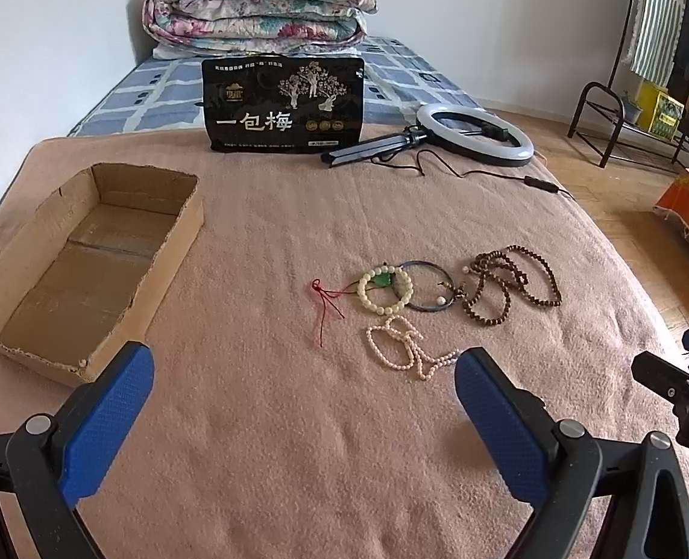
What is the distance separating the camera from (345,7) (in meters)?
0.942

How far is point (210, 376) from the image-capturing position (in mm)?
292

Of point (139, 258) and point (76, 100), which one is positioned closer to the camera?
point (139, 258)

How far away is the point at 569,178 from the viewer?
1386 millimetres

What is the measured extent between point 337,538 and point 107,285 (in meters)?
0.315

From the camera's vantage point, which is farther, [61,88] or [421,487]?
[61,88]

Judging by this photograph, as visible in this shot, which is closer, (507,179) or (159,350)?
(159,350)

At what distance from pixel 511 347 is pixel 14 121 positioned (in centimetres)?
79.1

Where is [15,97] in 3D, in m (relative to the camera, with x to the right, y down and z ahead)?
(-0.547, -0.296, 0.382)

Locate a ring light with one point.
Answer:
(474,131)

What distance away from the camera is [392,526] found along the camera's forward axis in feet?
0.754

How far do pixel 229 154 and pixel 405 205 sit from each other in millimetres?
280

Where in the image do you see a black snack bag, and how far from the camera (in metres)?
[284,104], 0.495 metres

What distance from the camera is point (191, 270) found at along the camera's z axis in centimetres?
36.6

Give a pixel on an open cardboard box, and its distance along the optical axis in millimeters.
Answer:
(82,273), 327 millimeters

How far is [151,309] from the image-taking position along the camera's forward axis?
0.304 m

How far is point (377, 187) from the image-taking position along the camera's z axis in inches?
20.28

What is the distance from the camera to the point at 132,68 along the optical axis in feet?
2.945

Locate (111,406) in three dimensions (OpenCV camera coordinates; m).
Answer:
(-0.059, 0.035, 0.080)

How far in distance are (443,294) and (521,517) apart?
0.792 ft
